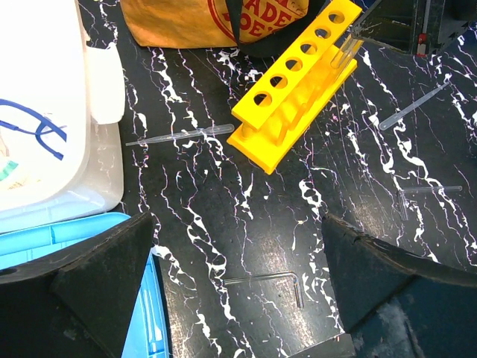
Prompt: How far left or right should I steer the arm to line up with the pipette seen at (224,128) in cm?
Response: 2.1 cm left

Prompt: How far in front of the end effector tip, along its axis, is the pipette seen at (224,128) in cm?
Response: 25.1 cm

